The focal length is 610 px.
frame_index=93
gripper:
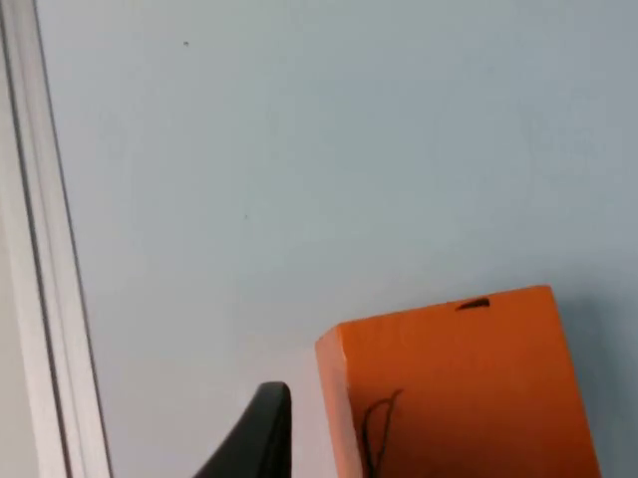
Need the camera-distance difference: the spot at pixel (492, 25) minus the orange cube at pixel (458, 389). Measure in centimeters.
9.1 cm
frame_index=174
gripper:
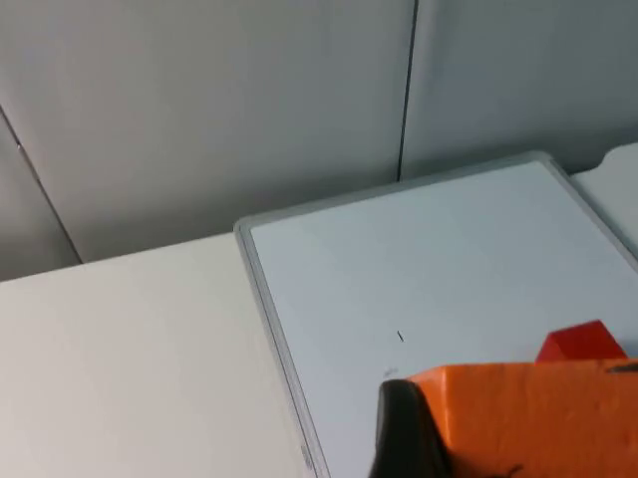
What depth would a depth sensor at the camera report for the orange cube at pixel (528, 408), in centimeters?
10.6 cm
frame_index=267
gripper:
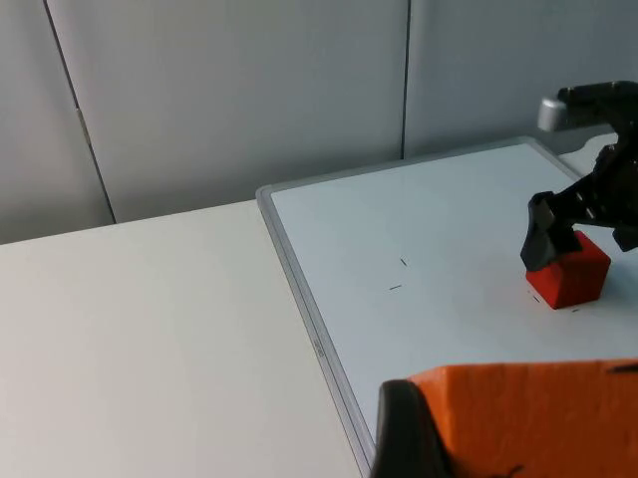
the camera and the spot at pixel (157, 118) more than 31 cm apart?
yes
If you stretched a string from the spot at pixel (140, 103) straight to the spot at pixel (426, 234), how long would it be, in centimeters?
36.2 cm
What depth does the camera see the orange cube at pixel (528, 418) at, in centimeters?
10.7 cm
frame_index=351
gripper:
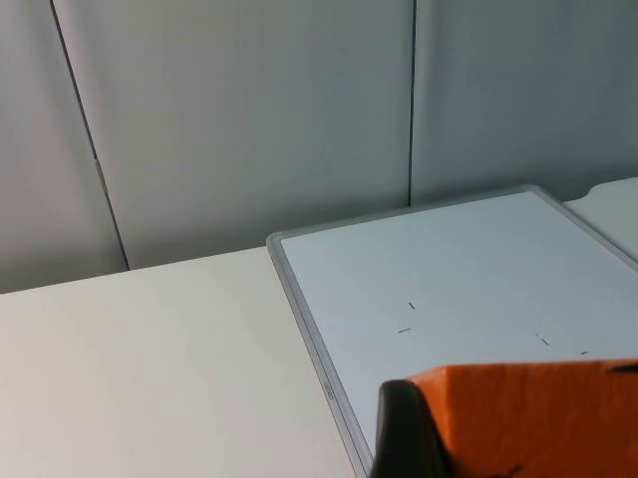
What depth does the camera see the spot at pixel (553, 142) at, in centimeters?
86.3 cm
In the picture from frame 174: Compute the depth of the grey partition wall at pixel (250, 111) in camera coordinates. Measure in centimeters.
63.0 cm
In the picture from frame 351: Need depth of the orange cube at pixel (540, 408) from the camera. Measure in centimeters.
10.6 cm
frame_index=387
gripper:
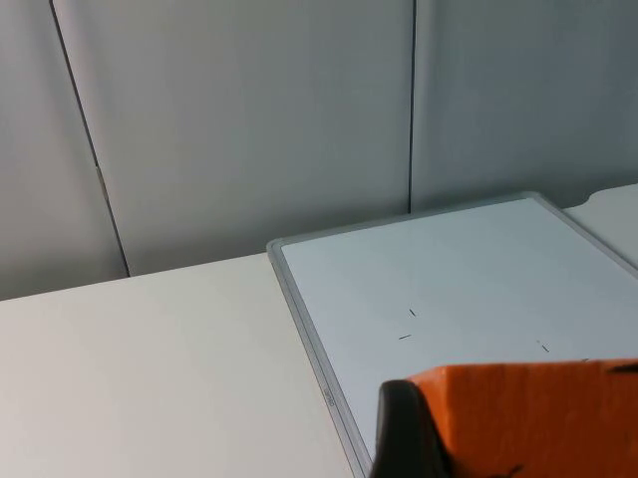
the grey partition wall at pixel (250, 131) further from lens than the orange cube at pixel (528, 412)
yes
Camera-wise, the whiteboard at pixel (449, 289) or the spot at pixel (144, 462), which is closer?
the spot at pixel (144, 462)
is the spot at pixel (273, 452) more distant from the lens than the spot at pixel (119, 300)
no
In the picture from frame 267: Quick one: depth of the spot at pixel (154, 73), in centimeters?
69.5 cm
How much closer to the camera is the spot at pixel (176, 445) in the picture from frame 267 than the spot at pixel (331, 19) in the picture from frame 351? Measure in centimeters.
20.5 cm
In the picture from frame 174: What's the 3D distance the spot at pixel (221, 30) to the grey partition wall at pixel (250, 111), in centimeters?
9.4 cm
